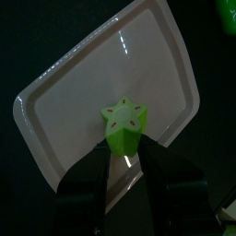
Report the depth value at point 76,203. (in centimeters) 6.9cm from the camera.
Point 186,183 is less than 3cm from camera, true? nope
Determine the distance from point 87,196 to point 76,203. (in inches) Approximately 0.2in.
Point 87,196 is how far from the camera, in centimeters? 7.0cm.
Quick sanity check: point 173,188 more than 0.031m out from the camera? yep
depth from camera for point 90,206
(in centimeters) Close to 7.0cm.
